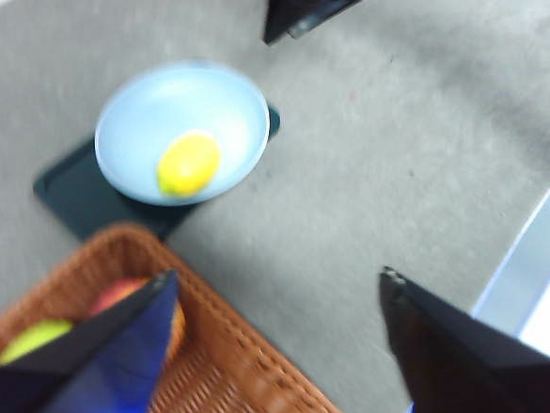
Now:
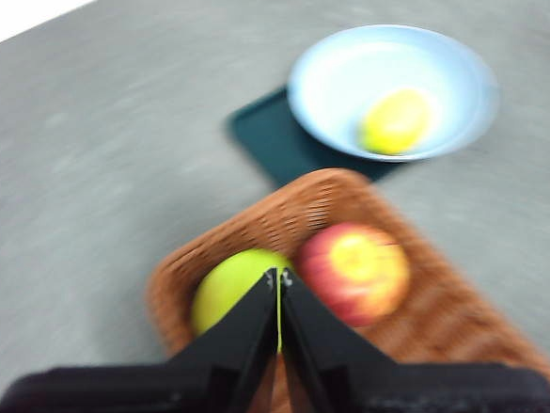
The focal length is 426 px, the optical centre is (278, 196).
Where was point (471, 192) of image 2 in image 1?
[261, 216]
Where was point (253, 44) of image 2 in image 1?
[60, 95]
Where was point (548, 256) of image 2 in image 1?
[320, 262]
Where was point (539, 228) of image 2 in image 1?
[314, 239]
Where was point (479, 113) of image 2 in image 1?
[263, 143]
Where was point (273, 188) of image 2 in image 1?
[82, 244]
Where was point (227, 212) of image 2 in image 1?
[37, 276]
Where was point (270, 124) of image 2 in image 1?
[78, 178]
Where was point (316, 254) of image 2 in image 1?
hidden
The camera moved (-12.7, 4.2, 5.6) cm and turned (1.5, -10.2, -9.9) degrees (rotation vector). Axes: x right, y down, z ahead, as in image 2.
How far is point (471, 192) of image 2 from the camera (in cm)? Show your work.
In image 1: (261, 216)
Lens distortion: small
With the camera's turn undone = (261, 216) rotated by (-1.5, 10.2, 9.9) degrees = (333, 231)
Shift in x = 333 - 471 = -138 px
Pixels from centre = 333 - 278 = 55 px
Depth = (focal length × move right - pixels from centre × move ahead) / shift = (426 × (-12.7) - 55 × 5.6) / (-138) = (-5410.2 - 308) / (-138) = -5718.2 / (-138) = 41.4 cm
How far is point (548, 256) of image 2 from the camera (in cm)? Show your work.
In image 1: (320, 262)
Lens distortion: small
With the camera's turn undone = (320, 262) rotated by (-1.5, 10.2, 9.9) degrees = (385, 289)
Shift in x = 385 - 548 = -163 px
Pixels from centre = 385 - 278 = 107 px
Depth = (focal length × move right - pixels from centre × move ahead) / shift = (426 × (-12.7) - 107 × 5.6) / (-163) = (-5410.2 - 599.2) / (-163) = -6009.4 / (-163) = 36.9 cm
